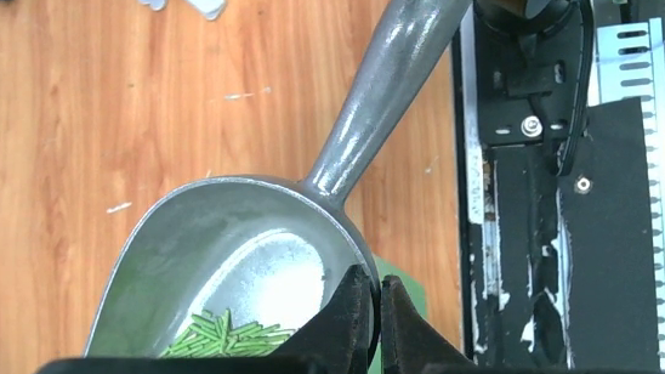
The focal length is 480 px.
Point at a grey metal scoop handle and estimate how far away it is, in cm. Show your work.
Position in the image: (428, 4)
Opposite edges: (371, 41), (430, 73)
Span in the image = sqrt((430 - 371)^2 + (73 - 41)^2) = 67 px
Physical span: about 1.8 cm
Distance = focal length * physical span / span in the image = 480 * 1.8 / 67 = 12.9 cm
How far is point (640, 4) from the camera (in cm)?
30.8
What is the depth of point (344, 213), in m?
0.141
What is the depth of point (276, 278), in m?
0.163
